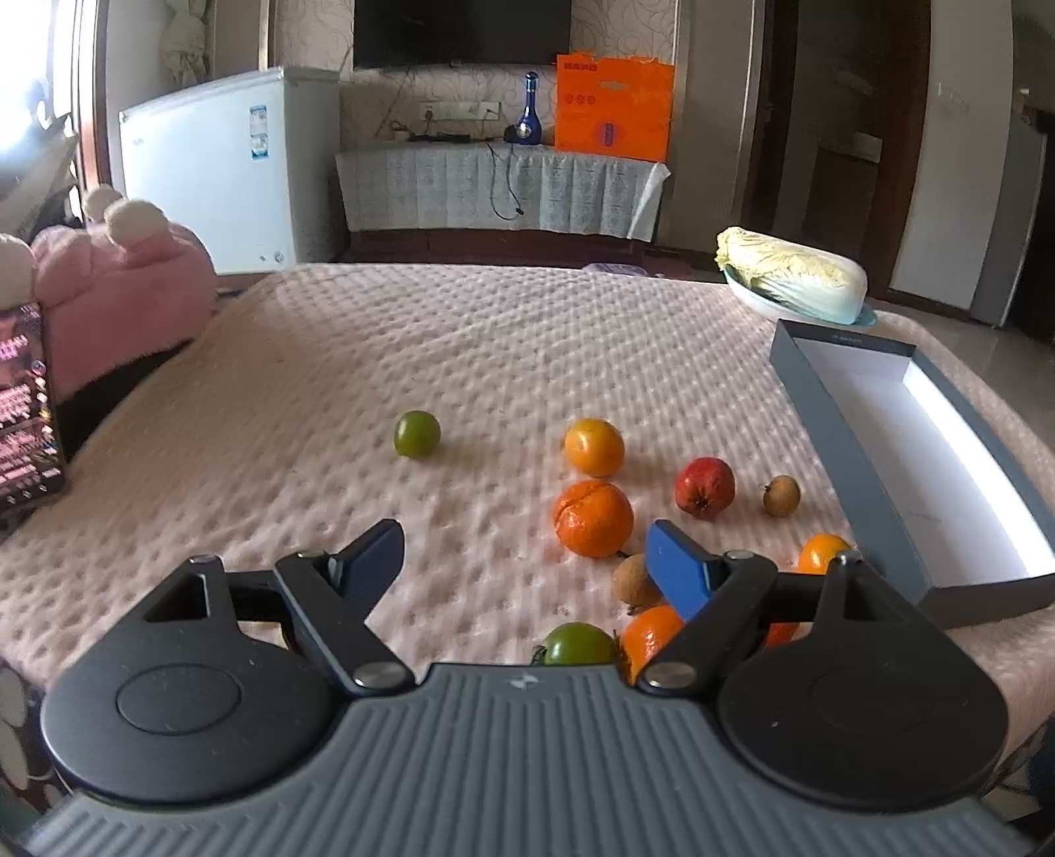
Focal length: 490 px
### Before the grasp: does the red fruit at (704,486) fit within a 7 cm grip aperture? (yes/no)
yes

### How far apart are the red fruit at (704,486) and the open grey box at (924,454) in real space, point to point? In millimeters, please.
245 mm

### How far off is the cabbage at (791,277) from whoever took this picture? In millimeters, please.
500 mm

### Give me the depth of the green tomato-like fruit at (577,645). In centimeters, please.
17.4 cm

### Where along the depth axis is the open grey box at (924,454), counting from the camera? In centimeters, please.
31.1 cm

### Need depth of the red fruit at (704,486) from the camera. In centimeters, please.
24.9 cm

